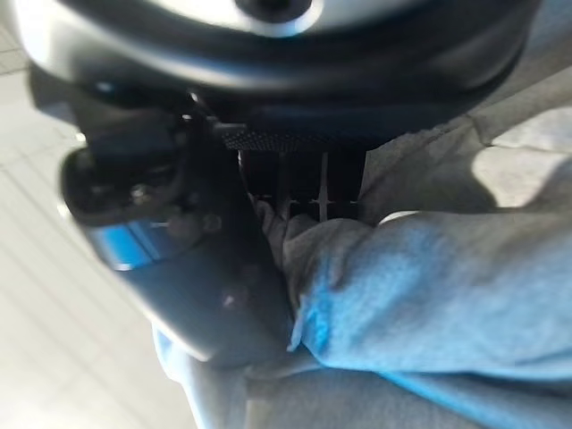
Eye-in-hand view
**Question:** What's the depth to point <233, 297>?
A. 7.6 centimetres
B. 3.8 centimetres
**Answer:** A. 7.6 centimetres

**Question:** How much more remote from the camera is point <363, 138> than point <34, 42>?
A. 1.6 centimetres
B. 2.9 centimetres
**Answer:** B. 2.9 centimetres

**Question:** How far into the scene is point <439, 258>, counting from the camera?
A. 7.6 centimetres
B. 3.5 centimetres
C. 1.7 centimetres
**Answer:** A. 7.6 centimetres

**Question:** Estimate the distance that separates point <34, 42> and point <540, 349>.
A. 6.4 centimetres
B. 24.8 centimetres
C. 12.6 centimetres
D. 48.7 centimetres
**Answer:** C. 12.6 centimetres

**Question:** I'd like the distance from the camera to point <540, 349>.
A. 1.6 centimetres
B. 2.6 centimetres
C. 6.5 centimetres
D. 4.1 centimetres
**Answer:** C. 6.5 centimetres

